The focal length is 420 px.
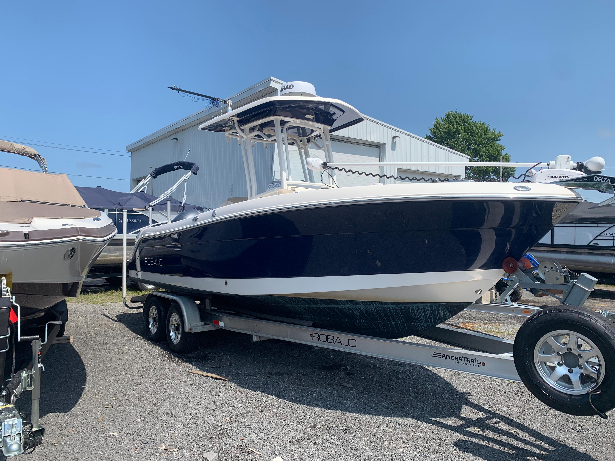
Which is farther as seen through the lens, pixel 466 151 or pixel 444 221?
pixel 466 151

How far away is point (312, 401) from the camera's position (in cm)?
344

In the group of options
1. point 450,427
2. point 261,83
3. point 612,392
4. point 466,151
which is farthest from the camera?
point 466,151

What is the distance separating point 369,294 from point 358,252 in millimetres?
352

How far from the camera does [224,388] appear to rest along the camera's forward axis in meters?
3.71

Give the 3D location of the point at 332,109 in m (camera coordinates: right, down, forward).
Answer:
(0.27, -1.31, 4.54)

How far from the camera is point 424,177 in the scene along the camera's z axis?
14.4 metres

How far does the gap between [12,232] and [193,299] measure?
257 centimetres

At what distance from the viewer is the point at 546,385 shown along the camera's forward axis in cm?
252

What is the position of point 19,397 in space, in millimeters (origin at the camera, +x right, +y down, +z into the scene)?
(-1887, 1095, 2758)

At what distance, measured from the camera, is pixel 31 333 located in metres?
4.33

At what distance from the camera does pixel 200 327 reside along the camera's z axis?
15.2 feet

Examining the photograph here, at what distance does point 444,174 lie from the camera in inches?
591

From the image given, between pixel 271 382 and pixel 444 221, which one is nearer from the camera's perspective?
pixel 444 221

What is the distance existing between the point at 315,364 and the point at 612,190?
3.05m

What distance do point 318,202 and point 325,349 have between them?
2252mm

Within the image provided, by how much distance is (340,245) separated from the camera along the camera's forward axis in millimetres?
3371

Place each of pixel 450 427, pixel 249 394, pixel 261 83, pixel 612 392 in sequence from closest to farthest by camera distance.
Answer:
pixel 612 392
pixel 450 427
pixel 249 394
pixel 261 83

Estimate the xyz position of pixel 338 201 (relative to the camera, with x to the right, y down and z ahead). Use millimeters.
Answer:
(235, -222, 3238)

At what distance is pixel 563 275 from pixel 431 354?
1102 mm

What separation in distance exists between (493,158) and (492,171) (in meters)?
4.33

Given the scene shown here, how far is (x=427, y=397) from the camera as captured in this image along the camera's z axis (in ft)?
11.6
